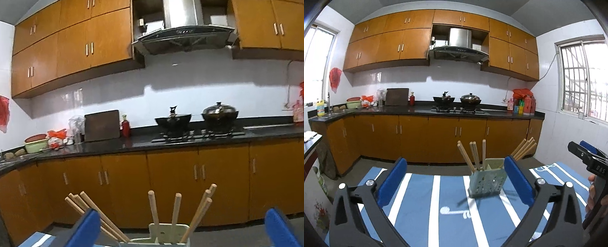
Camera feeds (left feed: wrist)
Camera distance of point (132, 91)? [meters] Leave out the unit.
2.107
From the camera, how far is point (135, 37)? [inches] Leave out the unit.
69.1
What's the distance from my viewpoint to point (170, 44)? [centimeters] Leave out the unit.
175.1
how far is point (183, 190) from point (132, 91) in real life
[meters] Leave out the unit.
1.157
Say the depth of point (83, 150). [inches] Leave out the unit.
67.4
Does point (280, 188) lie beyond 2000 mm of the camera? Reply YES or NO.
NO
